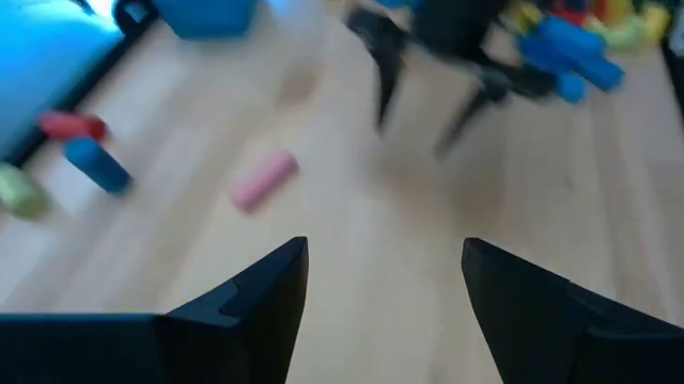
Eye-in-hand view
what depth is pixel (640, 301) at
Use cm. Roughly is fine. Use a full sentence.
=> In this image, the depth of pixel (640, 301) is roughly 29 centimetres.
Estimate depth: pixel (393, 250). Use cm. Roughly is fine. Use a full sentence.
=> Looking through the camera, pixel (393, 250) is about 32 centimetres away.
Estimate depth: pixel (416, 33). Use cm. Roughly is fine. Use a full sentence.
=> The camera sees pixel (416, 33) at a depth of 28 centimetres.
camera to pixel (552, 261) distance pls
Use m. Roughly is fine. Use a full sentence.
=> Pixel (552, 261) sits 0.31 metres from the camera.
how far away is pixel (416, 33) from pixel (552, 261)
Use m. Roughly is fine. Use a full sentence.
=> Going straight from pixel (552, 261) to pixel (416, 33) covers 0.23 metres.
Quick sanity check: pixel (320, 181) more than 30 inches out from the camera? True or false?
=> false
